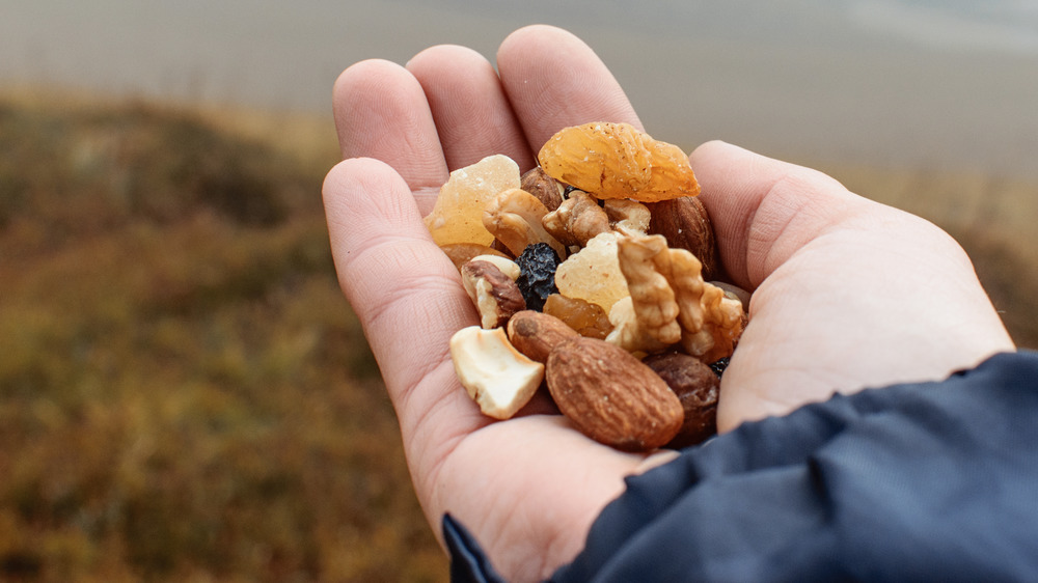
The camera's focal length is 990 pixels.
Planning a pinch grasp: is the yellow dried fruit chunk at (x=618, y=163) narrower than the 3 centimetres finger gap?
Yes
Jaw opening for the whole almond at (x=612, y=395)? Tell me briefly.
I'd put it at 1.4 centimetres.
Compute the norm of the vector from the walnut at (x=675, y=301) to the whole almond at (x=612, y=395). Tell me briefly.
Straight line: 2.0 centimetres.
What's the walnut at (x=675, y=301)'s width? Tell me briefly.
roughly 1.7 centimetres
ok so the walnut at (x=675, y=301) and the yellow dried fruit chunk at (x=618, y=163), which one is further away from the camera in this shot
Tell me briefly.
The more distant is the yellow dried fruit chunk.
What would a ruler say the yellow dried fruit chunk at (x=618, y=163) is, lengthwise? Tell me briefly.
Roughly 2.9 centimetres at its longest.
